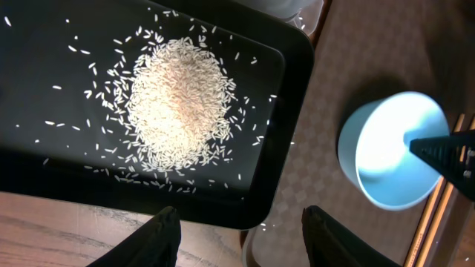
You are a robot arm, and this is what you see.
Sideways, where's the black tray @ [40, 65] compared to the fingertips (centimeters)? No need to be exact. Format: JSON Positive means right.

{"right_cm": -17}

How far ahead of the fingertips is the black tray @ [40, 65], measured along the gripper's pointing direction (centimeters)? No need to be exact. Format: JSON

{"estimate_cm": 13}

Quick one: in the hand's frame, is the black tray @ [40, 65] up or down from the tool line, and how far (centimeters)? No need to be exact. Format: JSON Count up as positive.

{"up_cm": 4}

